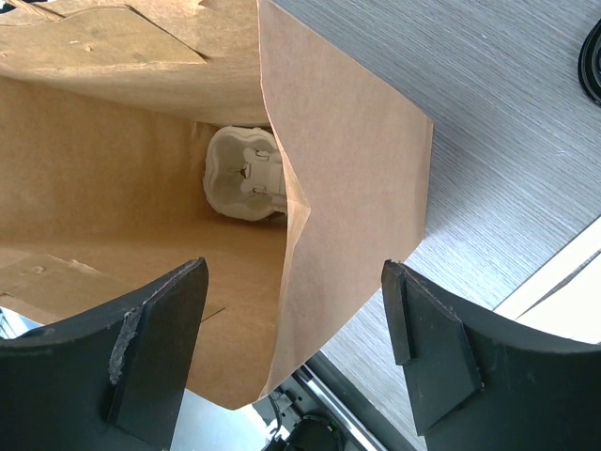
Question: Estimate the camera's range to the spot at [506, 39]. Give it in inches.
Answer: About 12.9 in.

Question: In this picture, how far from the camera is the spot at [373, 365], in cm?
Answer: Somewhere near 43.3 cm.

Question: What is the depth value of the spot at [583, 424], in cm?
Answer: Looks like 5.0 cm.

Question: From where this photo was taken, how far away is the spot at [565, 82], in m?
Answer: Around 0.313 m.

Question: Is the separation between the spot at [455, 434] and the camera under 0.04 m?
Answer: no

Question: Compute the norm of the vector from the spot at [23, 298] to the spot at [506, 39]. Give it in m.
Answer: They're about 0.408 m apart.

